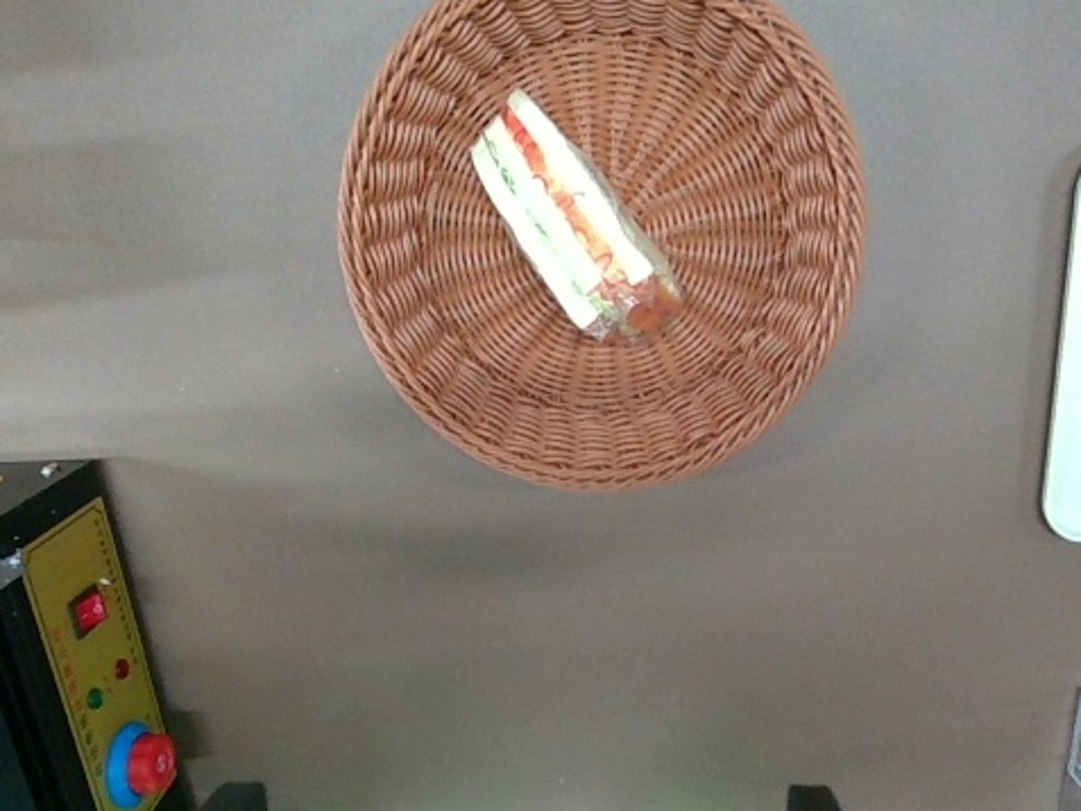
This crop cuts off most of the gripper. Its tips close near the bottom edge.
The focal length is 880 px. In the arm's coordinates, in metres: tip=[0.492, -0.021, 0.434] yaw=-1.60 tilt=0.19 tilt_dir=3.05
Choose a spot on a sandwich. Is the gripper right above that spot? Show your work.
Sandwich: pixel (574, 216)
Spot straight below the gripper: (582, 371)
Error right in the image ≈ -0.001 m
Error up in the image ≈ 0.095 m
Image right, in the arm's axes = (cos(yaw), sin(yaw)) = (cos(-1.60), sin(-1.60)) = (-0.029, -1.000)
Image up, in the arm's axes = (-sin(yaw), cos(yaw)) = (1.000, -0.029)
Move = error right × image right + error up × image up = -0.001 × (-0.029, -1.000) + 0.095 × (1.000, -0.029) = (0.095, -0.002) m
Target = tip + move = (0.492, -0.021) + (0.095, -0.002) = (0.587, -0.023) m
Length of the move = √(0.095² + (-0.002)²) = 0.095 m
Lined up (within 0.02 m)? 0.095 ≥ 0.02, so no
